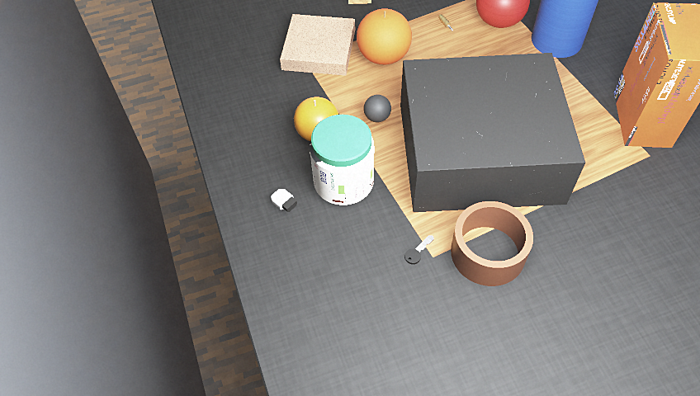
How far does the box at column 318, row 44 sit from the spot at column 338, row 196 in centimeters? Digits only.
28.4
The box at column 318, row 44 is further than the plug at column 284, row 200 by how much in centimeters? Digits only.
14.5
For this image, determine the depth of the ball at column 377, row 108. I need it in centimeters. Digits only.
92.9
